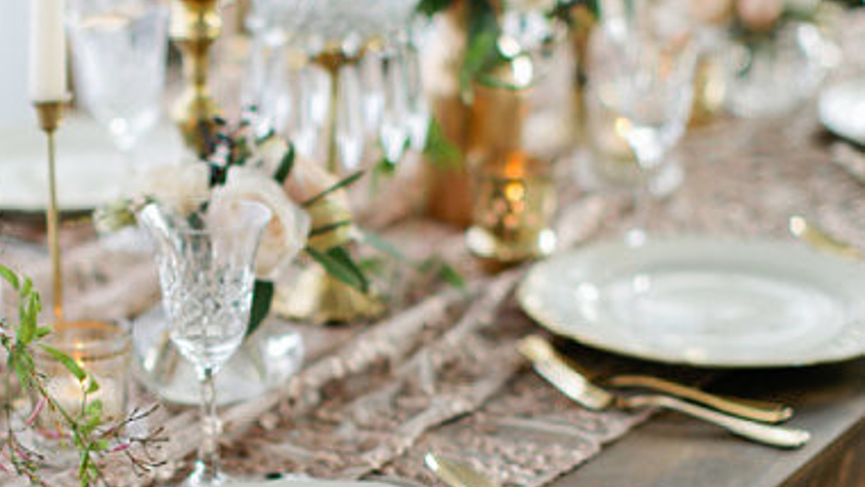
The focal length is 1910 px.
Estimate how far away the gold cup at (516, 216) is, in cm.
169.1
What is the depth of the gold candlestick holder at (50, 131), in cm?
134.1
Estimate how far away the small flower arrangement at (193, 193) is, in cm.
138.8
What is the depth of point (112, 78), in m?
1.722
